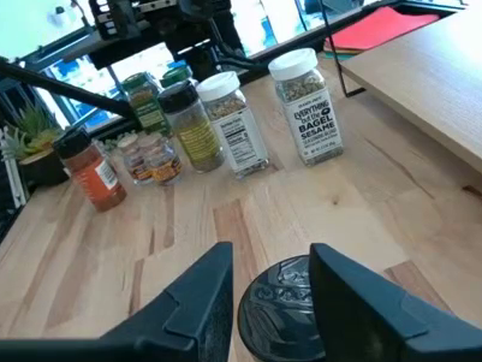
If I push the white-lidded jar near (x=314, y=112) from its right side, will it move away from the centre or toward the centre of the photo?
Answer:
toward the centre
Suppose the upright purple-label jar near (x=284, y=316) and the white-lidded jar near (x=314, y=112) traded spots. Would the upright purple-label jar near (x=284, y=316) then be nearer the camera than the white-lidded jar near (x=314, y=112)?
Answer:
no
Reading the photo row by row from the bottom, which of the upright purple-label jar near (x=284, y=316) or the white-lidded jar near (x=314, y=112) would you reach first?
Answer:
the upright purple-label jar
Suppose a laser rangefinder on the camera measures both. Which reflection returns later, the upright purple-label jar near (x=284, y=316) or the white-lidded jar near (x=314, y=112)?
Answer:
the white-lidded jar
